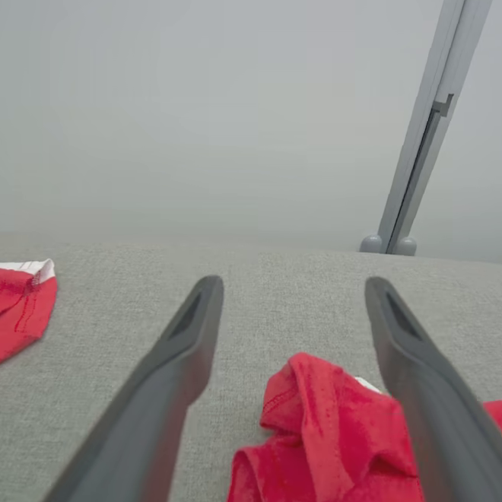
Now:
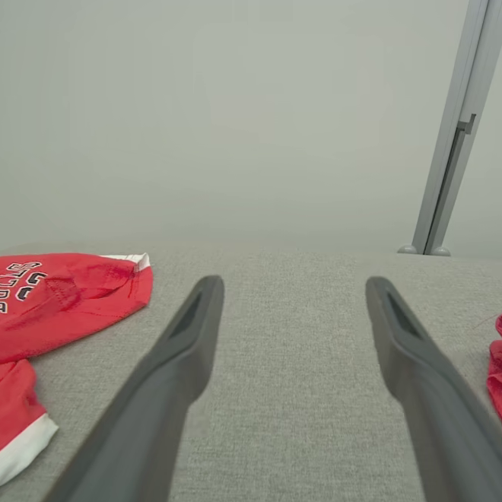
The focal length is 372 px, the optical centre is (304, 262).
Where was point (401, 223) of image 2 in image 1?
[367, 211]
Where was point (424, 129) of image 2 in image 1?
[396, 108]
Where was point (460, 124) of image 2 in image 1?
[436, 104]
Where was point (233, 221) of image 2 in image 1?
[179, 204]
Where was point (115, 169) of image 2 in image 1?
[33, 139]
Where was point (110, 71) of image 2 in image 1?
[21, 18]
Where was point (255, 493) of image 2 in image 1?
out of view
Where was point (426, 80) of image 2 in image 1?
[401, 51]
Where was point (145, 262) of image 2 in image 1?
[48, 272]
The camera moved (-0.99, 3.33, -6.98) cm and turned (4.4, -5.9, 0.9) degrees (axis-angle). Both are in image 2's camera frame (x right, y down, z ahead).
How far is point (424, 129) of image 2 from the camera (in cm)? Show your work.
Match in image 1: (396, 108)
Lens distortion: small
With the camera's turn undone = (396, 108) rotated by (-4.4, 5.9, -0.9) degrees = (432, 135)
Disparity in x = 432 - 424 = 8 px, too small to triangulate
Estimated depth ≈ 65.2 cm
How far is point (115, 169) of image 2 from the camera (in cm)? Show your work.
Match in image 1: (33, 139)
Lens distortion: too large to triangulate
Estimated depth ≈ 69.5 cm
